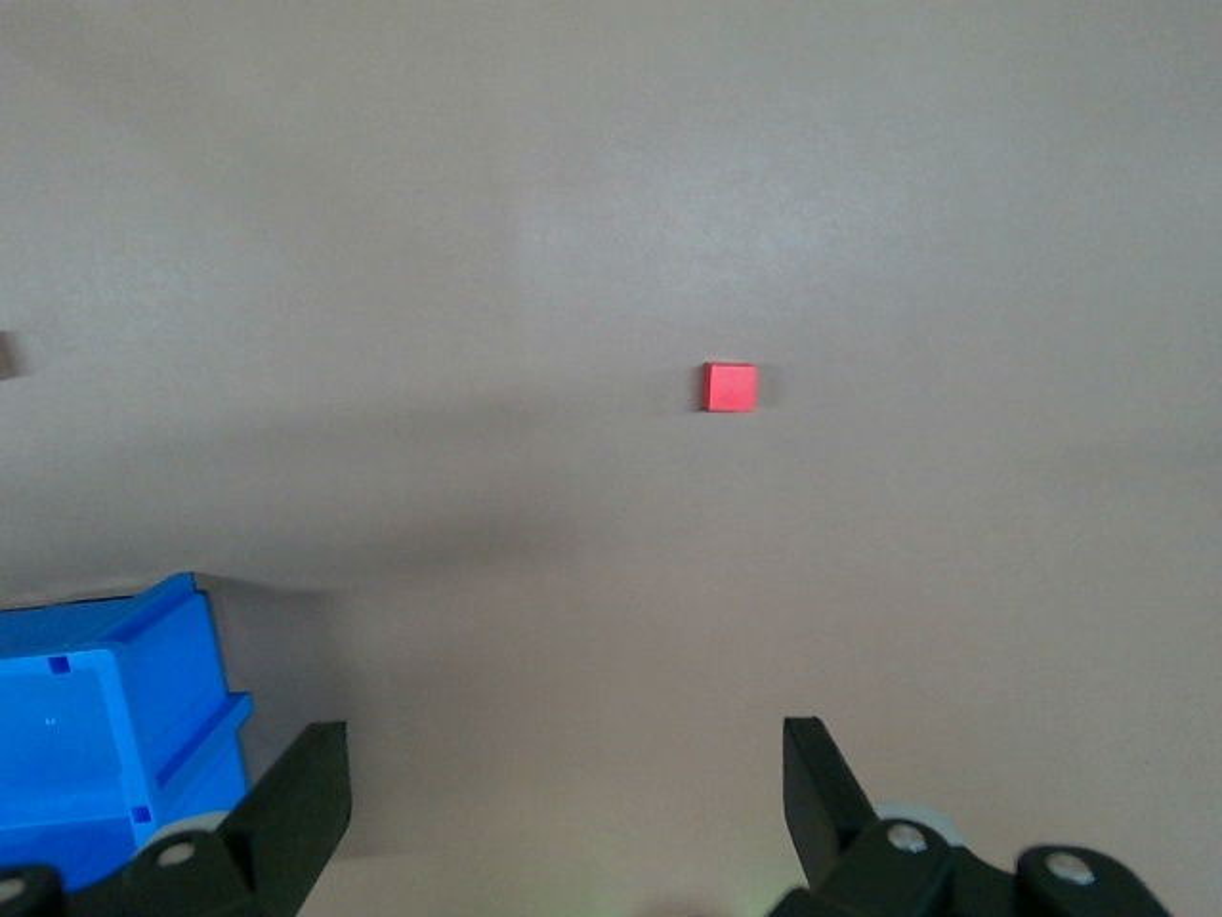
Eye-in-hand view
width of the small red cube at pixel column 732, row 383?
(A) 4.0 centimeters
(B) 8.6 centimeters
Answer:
(A) 4.0 centimeters
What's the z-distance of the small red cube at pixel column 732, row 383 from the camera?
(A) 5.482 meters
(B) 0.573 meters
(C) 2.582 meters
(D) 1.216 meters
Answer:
(B) 0.573 meters
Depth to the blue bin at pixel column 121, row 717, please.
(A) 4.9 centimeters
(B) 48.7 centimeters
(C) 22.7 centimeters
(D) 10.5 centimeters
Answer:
(B) 48.7 centimeters
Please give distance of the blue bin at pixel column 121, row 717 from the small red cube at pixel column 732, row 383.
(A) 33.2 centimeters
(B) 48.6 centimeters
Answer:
(B) 48.6 centimeters
